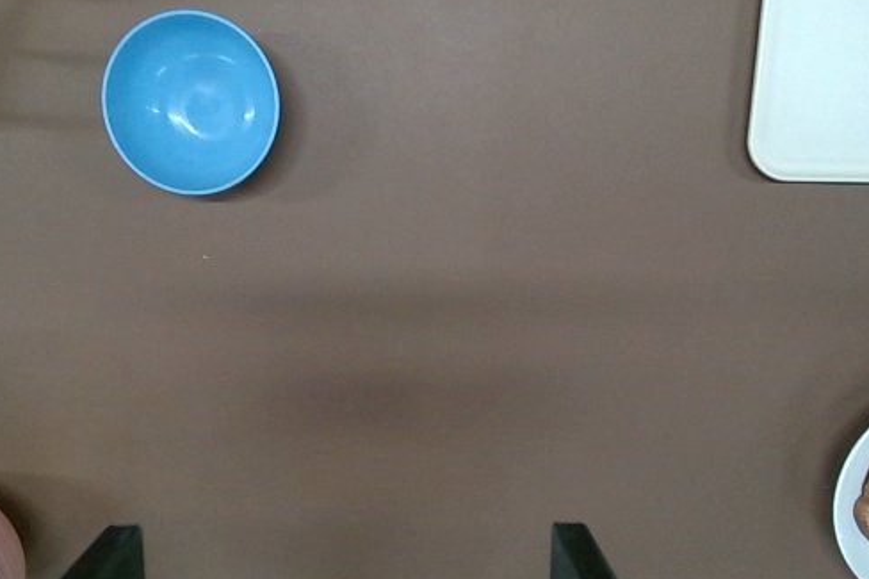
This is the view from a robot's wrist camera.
**The blue bowl width?**
0.132 meters

**Find the distance between the blue bowl and the camera.**
0.552 meters

